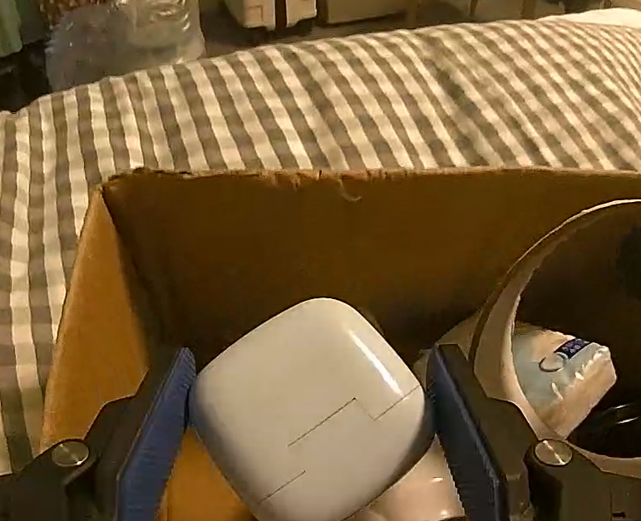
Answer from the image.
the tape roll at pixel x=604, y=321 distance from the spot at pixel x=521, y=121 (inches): 6
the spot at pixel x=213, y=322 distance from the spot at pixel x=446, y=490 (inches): 4
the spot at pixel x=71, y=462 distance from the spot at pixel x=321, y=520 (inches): 2
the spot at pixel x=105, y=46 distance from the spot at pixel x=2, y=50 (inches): 28
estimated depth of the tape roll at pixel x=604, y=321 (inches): 7
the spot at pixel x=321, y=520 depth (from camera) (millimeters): 93
